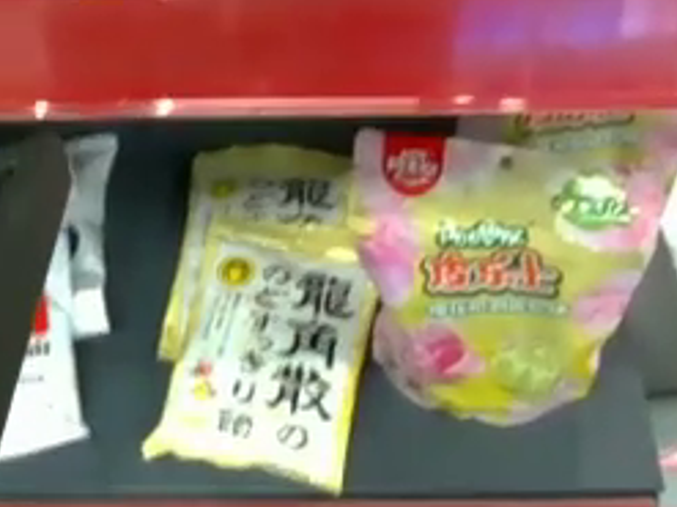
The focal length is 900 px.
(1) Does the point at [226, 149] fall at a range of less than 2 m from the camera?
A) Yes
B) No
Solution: A)
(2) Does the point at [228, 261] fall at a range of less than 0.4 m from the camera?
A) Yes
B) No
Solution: B)
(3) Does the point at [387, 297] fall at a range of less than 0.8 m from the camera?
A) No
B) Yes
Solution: B)
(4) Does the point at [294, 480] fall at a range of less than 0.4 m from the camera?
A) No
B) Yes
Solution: A)
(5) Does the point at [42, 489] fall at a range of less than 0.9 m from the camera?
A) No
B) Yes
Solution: B)
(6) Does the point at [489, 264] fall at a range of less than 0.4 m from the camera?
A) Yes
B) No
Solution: B)
